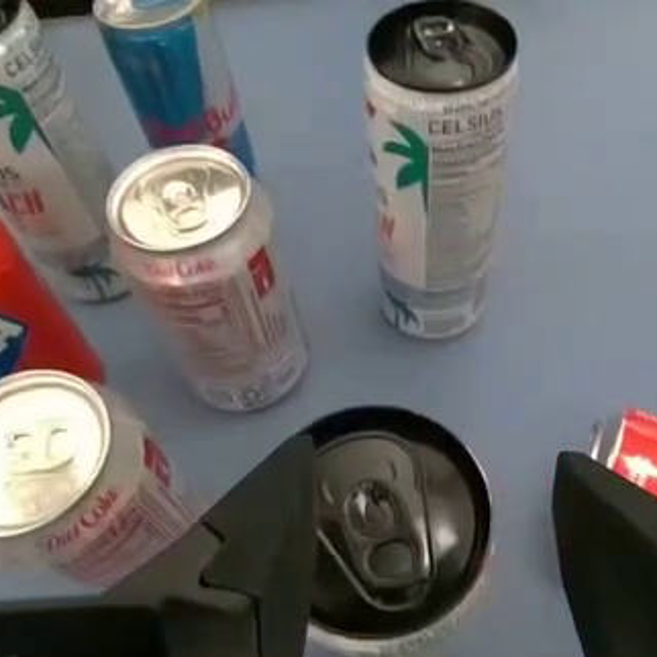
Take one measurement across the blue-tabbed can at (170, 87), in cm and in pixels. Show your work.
Actual span ≈ 4.9 cm
Edges: (130, 100), (228, 69)
Span in the image = √((228 − 130)² + (100 − 69)²) = 103 px
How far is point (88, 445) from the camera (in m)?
0.202
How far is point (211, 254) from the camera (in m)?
0.244
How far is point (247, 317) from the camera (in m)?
0.274
